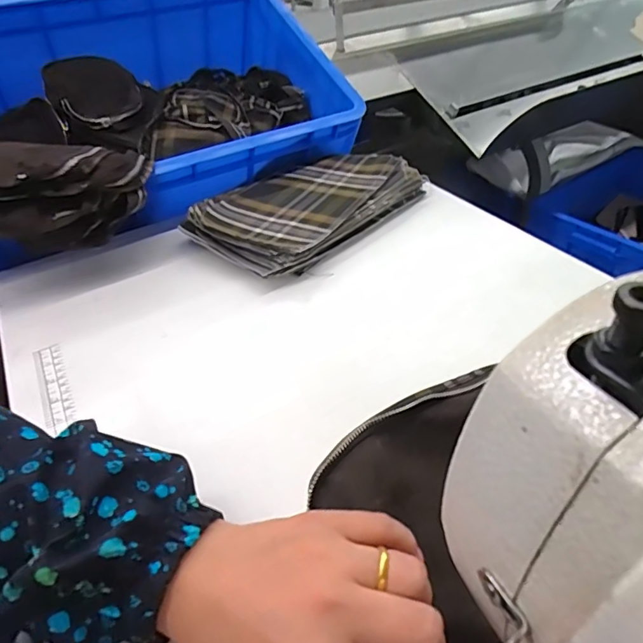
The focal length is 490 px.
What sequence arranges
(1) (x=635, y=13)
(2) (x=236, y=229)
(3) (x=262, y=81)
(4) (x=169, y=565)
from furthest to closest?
(1) (x=635, y=13) > (3) (x=262, y=81) > (2) (x=236, y=229) > (4) (x=169, y=565)

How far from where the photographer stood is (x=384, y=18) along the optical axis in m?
1.091

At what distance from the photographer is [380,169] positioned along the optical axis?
25.05 inches

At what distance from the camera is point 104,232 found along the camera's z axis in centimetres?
51.0

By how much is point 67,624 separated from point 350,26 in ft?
3.876

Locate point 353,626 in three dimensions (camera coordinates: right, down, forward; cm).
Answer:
(1.4, 12.9, 20.7)

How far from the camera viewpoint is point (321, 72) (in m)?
0.735

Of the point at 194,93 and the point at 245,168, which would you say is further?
the point at 194,93

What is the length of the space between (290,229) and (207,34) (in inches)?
21.10

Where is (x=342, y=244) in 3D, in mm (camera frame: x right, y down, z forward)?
(23, -87, 553)

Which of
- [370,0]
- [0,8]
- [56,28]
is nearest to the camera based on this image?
[0,8]

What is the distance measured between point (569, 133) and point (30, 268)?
1320 millimetres

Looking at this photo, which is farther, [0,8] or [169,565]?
[0,8]

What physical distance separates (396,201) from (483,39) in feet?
2.670

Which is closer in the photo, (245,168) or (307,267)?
(307,267)

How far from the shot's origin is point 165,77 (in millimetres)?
924

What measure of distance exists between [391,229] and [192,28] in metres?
0.547

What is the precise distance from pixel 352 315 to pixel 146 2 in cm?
60.6

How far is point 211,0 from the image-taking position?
0.800 m

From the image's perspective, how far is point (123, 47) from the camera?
81.6cm

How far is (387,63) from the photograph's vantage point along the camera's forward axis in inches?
42.76

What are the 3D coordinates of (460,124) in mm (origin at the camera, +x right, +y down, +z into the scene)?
(296, -419, 1040)

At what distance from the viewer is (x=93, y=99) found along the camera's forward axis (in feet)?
2.251
